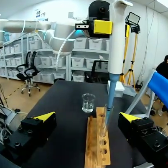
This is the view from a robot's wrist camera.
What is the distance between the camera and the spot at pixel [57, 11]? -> It's about 180.5 cm away.
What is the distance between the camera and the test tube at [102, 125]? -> It's about 21.2 cm away.
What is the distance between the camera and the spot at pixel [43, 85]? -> It's about 220.4 cm away.
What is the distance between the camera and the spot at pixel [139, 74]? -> It's about 224.9 cm away.
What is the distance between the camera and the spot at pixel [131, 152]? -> It's about 22.4 cm away.
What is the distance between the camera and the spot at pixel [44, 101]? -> It's about 50.5 cm away.
